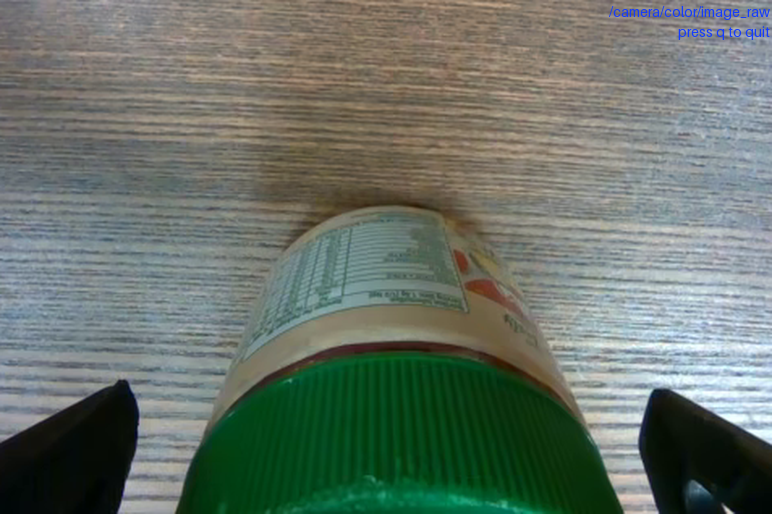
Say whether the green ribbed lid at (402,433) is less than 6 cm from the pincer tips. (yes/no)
yes

